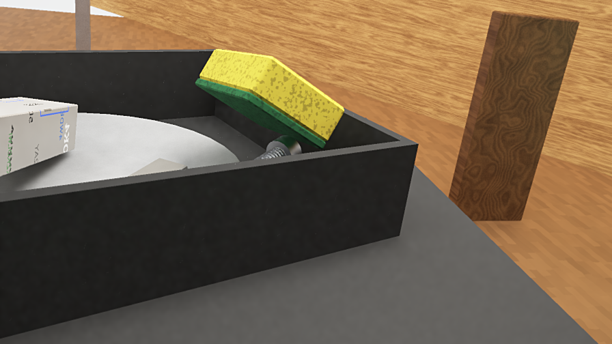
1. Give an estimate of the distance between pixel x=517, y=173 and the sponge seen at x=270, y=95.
166.9 cm
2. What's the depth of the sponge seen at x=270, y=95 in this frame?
39.2 cm
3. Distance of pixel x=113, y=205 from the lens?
30.2 cm
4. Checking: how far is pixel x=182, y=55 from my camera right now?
60.8 cm
